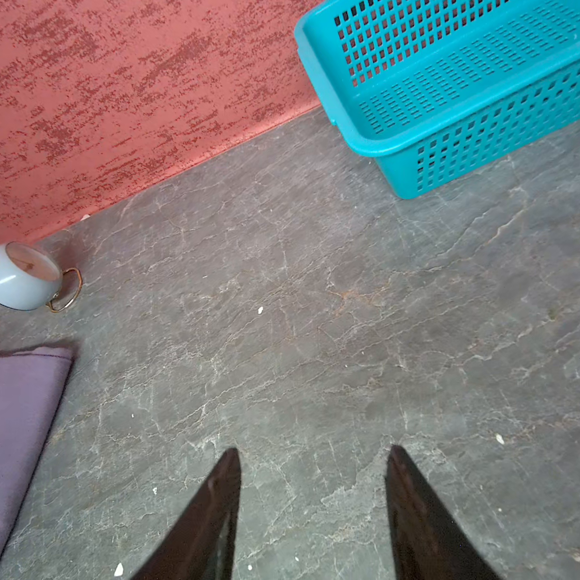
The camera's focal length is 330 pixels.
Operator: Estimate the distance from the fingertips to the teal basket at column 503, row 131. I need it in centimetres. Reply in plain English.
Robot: The teal basket at column 503, row 131 is located 31.0 cm from the end effector's fingertips.
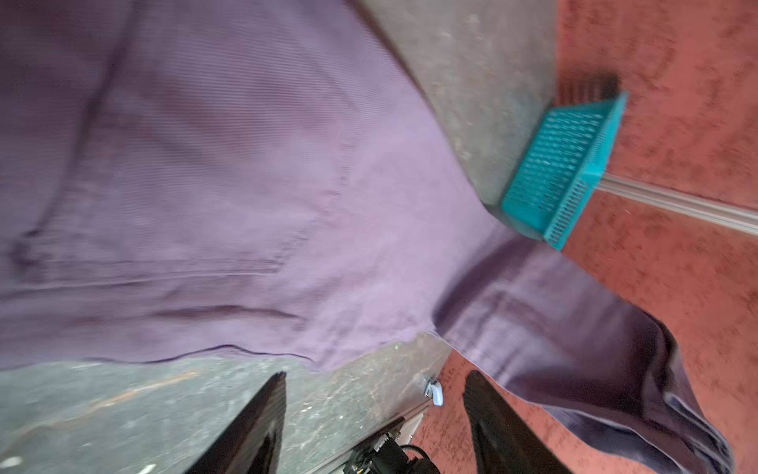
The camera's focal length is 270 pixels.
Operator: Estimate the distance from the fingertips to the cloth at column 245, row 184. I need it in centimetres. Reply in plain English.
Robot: The cloth at column 245, row 184 is located 12.2 cm from the end effector's fingertips.
